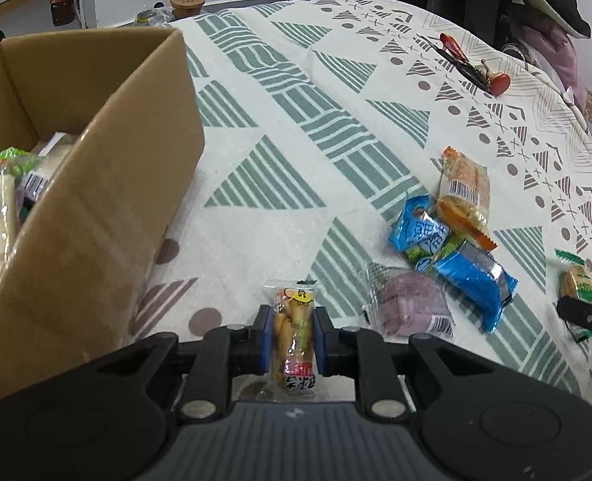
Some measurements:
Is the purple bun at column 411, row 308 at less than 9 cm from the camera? Nope
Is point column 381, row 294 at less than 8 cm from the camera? Nope
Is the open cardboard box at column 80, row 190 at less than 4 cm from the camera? Nope
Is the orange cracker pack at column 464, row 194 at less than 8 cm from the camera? Nope
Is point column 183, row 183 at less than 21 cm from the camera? Yep
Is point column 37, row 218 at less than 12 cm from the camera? Yep
